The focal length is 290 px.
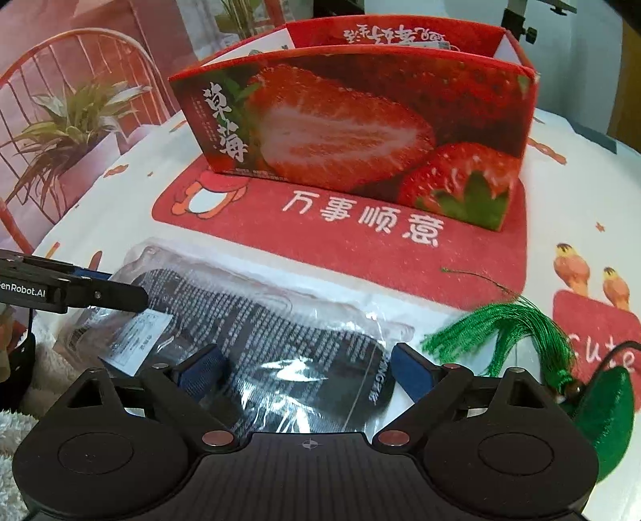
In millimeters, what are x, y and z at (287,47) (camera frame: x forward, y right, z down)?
(337, -27, -338)

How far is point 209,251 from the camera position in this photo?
0.250 m

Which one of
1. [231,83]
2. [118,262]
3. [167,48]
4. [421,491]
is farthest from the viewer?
[167,48]

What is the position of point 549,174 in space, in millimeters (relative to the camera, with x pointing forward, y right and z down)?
(217, 251, -108)

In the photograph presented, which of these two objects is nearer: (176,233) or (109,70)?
(176,233)

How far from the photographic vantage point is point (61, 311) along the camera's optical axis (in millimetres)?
130

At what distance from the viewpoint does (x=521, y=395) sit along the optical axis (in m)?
0.070

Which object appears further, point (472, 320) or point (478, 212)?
point (478, 212)

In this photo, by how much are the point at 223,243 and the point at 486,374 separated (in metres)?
0.224

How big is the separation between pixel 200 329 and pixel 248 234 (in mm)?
100

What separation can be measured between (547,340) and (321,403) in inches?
5.66

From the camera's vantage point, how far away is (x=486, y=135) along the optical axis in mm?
141

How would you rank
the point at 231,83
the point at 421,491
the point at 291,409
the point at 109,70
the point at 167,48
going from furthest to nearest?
the point at 167,48
the point at 109,70
the point at 231,83
the point at 291,409
the point at 421,491

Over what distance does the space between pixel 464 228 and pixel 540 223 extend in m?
0.076

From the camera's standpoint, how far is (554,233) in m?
0.181

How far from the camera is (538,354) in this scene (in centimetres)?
13.7

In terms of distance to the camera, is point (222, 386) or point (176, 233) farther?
point (176, 233)

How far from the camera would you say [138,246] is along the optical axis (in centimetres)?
28.0

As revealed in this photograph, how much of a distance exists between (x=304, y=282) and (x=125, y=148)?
0.521m

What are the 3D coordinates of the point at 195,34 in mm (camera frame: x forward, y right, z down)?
(471, -253, -559)

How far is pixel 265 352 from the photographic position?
0.171 metres

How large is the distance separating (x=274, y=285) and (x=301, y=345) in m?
0.057

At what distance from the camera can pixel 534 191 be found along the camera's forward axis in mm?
210
